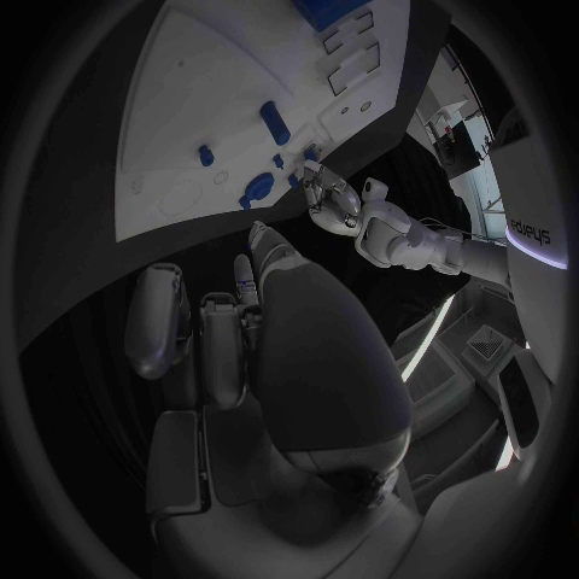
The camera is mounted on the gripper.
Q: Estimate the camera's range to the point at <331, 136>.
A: 24.7 centimeters
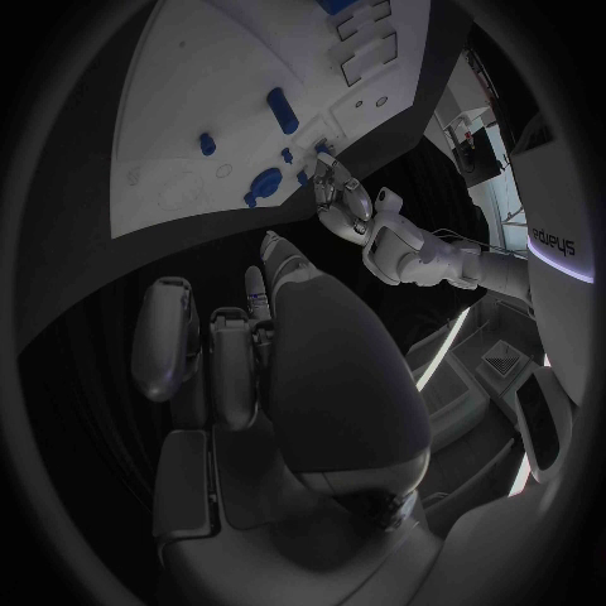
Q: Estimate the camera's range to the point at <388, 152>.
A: 44.6 centimeters
